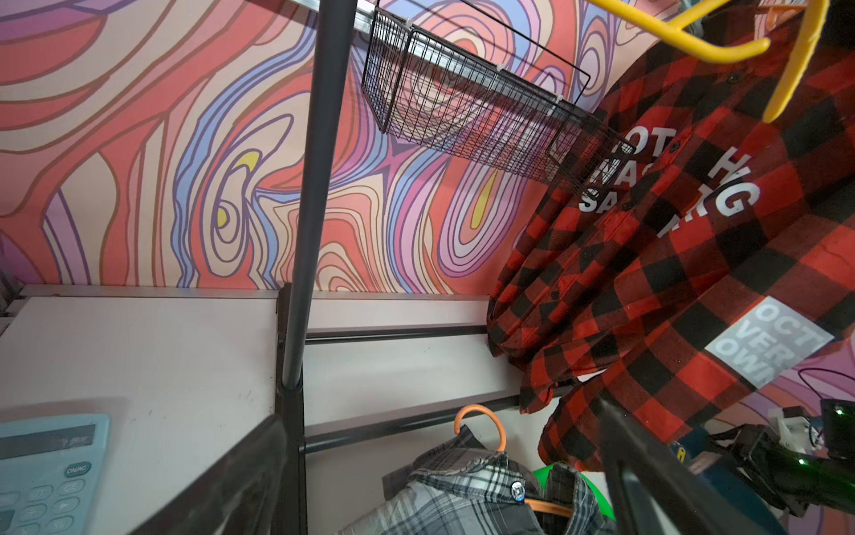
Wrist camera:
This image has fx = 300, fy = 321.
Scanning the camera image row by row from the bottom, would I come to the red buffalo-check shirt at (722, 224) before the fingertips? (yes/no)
no
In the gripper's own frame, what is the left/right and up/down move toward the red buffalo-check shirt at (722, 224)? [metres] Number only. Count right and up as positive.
[0.326, -0.024]
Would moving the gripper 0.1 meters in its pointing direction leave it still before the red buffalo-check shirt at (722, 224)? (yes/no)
yes
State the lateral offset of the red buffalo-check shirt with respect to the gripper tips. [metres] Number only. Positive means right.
0.326
